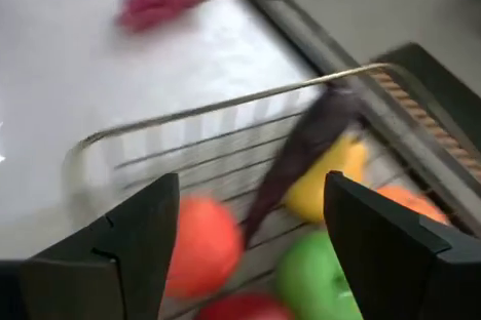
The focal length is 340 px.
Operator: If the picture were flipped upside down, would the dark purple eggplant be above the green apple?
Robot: No.
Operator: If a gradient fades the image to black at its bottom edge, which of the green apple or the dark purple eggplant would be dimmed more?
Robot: The green apple.
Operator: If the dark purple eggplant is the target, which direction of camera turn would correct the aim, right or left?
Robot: Right.
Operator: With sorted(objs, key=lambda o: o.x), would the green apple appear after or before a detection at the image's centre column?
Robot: After.
